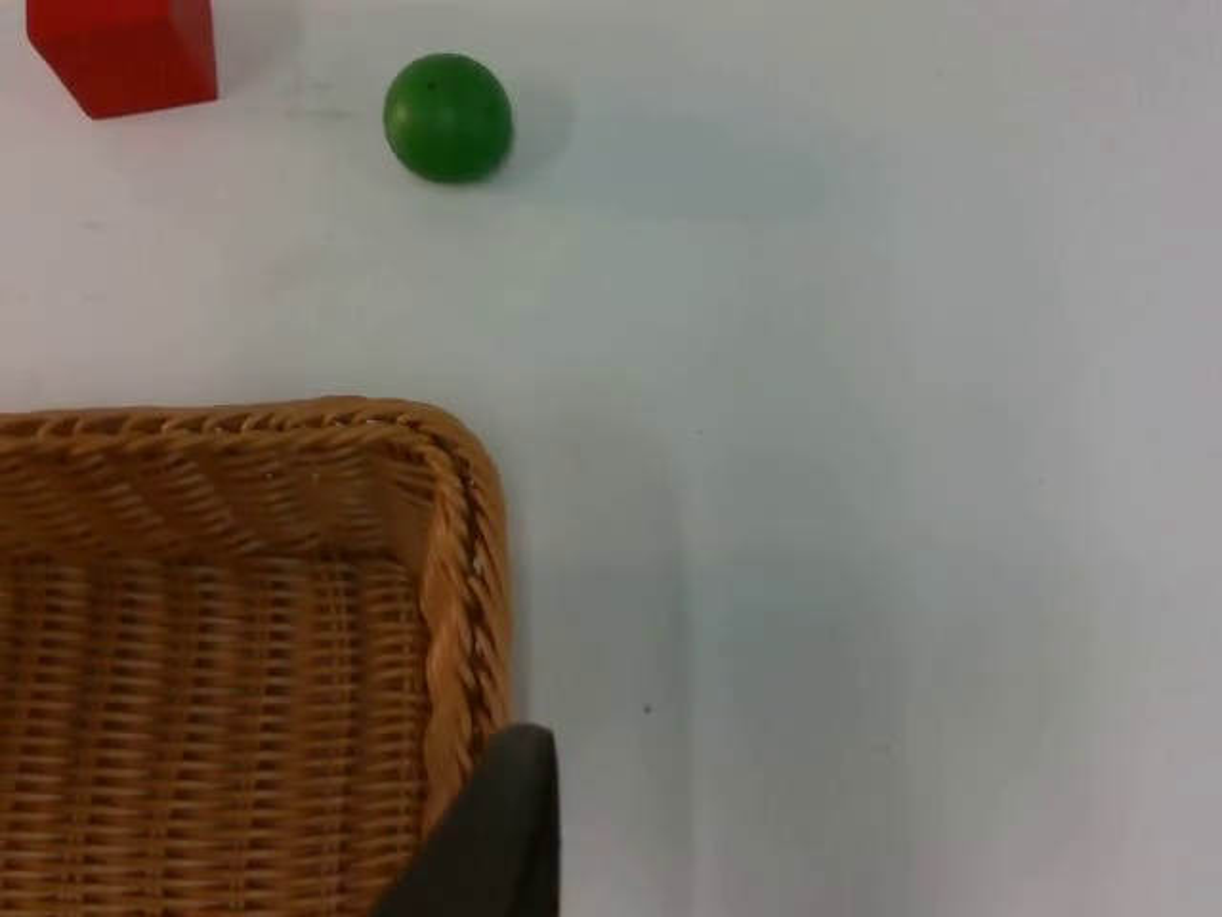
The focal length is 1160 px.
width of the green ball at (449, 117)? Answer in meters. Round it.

0.05

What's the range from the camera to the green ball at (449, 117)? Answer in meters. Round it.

0.40

